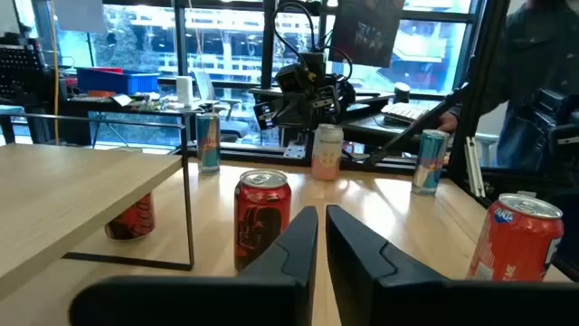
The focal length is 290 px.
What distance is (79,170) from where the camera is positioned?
0.843ft

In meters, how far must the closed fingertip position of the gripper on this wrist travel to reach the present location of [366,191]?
0.55

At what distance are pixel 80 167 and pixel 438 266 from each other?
44.0 cm

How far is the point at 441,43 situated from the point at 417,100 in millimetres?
659

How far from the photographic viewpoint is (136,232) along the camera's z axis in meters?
0.41

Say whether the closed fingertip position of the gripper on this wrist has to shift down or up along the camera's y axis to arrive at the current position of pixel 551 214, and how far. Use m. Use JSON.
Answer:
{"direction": "down", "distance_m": 0.028}

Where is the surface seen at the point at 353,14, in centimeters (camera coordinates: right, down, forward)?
(20.5, -50.5, 97.3)

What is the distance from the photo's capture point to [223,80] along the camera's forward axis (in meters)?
3.35

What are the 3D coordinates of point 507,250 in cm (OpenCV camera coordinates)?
(22.3, 8.7, 30.0)

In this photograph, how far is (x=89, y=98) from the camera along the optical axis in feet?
6.88

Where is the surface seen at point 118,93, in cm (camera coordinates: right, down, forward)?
(-135.9, -56.8, 228.2)

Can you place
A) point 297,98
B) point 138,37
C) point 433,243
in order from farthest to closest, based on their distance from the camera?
point 138,37
point 297,98
point 433,243

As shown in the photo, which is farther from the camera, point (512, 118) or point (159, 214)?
point (512, 118)

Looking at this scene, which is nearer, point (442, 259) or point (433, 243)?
point (442, 259)

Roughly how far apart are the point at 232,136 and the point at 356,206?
2.70 metres

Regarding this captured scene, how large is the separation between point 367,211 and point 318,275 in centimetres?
21.3

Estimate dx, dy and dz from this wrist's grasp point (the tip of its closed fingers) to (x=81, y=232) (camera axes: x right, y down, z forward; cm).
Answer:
(-13.9, 2.1, 6.8)

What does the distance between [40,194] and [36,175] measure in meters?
0.05

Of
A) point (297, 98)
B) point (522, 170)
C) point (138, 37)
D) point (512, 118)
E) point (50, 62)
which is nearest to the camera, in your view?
point (297, 98)

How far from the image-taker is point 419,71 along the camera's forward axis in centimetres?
343.2

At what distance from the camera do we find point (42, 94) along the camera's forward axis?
1969mm

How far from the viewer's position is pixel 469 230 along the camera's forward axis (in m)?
0.50

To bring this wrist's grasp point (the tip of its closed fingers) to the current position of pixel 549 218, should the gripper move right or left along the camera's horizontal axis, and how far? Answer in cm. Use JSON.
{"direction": "right", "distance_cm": 23.9}

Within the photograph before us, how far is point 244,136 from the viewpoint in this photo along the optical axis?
327.9 centimetres

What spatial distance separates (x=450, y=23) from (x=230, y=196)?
3684 mm

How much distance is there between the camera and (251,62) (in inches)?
132.05

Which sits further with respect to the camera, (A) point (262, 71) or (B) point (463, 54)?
(B) point (463, 54)
